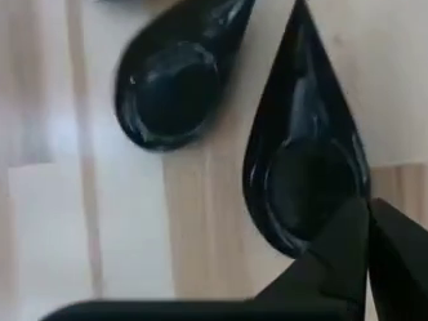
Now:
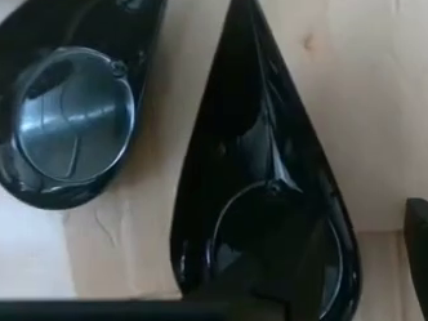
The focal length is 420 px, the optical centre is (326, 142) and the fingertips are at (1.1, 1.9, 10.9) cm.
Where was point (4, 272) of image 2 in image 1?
[119, 199]
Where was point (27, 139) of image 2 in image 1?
[145, 105]
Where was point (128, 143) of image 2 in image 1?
[213, 108]
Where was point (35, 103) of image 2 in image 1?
[154, 80]
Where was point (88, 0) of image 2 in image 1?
[201, 12]
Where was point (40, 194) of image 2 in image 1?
[151, 141]
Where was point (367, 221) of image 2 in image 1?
[377, 157]
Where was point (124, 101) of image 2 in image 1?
[213, 79]
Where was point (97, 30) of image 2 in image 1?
[201, 33]
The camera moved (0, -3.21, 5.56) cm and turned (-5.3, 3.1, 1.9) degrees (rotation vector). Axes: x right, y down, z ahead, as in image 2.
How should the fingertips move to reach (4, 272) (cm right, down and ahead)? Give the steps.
In image 1: (119, 199)
Lens distortion: small
Corrected for the turn = (119, 199) rotated by (5.3, -3.1, -1.9) degrees = (93, 168)
Parallax in y = 168 - 272 = -104 px
Pixels from centre = 168 - 142 = 26 px
Depth = (focal length * move down - pixels from centre * move ahead) / parallax = (420 * (-3.21) - 26 * 5.56) / (-104) = (-1348.2 - 144.56) / (-104) = -1492.76 / (-104) = 14.4 cm
Right of the camera ~ -11.2 cm
Down from the camera ~ 4.5 cm
From the fingertips = (right, down, depth) - fingertips = (-11.2, 4.5, 14.4) - (1.1, 1.9, 10.9) = (-12.3, 2.6, 3.5) cm
Between the fingers? no
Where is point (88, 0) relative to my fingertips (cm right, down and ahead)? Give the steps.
In image 1: (201, 12)
Lens distortion: small
Corrected for the turn = (201, 12) rotated by (5.3, -3.1, -1.9) degrees = (166, -30)
Parallax in x = 166 - 88 = 78 px
Pixels from centre = 166 - 326 = -160 px
Depth = (focal length * move right - pixels from centre * move ahead) / parallax = (420 * 0 - (-160) * 5.56) / 78 = (0 - (-889.6)) / 78 = 889.6 / 78 = 11.4 cm
Right of the camera = (x - centre x) * depth / focal length = (88 - 326) * 11.4 / 420 = -6.5 cm
Down from the camera = (y - centre y) * depth / focal length = (0 - 142) * 11.4 / 420 = -3.9 cm
From the fingertips = (right, down, depth) - fingertips = (-6.5, -3.9, 11.4) - (1.1, 1.9, 10.9) = (-7.6, -5.8, 0.5) cm
Between the fingers? no
